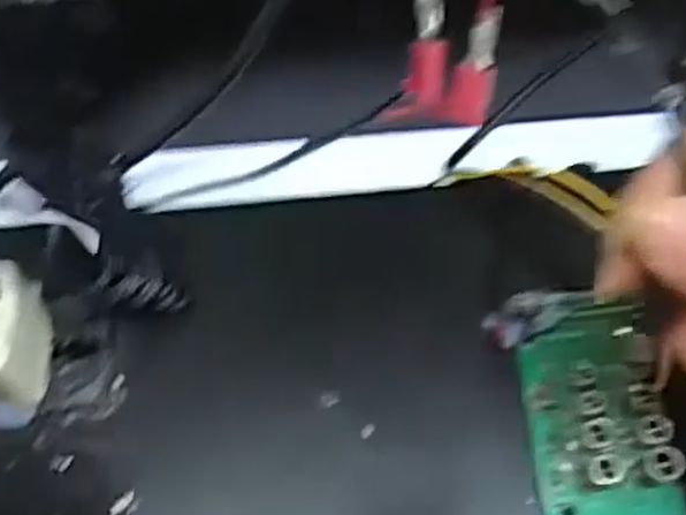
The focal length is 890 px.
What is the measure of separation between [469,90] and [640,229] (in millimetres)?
76

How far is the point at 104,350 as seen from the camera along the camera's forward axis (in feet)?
0.951

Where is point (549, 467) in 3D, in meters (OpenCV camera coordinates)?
(0.062, 0.063, 0.271)

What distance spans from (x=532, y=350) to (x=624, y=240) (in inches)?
3.65

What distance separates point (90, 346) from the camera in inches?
11.45

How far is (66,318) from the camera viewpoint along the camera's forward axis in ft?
0.967

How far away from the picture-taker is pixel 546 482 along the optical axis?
0.882ft

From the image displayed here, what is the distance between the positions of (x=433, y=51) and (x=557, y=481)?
13.2 cm

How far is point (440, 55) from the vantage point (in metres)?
0.238

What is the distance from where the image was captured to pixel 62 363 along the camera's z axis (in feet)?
0.943

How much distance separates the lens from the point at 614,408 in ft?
0.899

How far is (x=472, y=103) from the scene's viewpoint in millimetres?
252

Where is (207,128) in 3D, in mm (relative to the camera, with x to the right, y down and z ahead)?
(-57, -55, 375)

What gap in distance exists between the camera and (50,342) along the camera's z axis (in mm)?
288

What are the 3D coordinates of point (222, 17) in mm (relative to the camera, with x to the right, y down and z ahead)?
(-45, -90, 330)

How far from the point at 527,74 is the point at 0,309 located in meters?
0.210
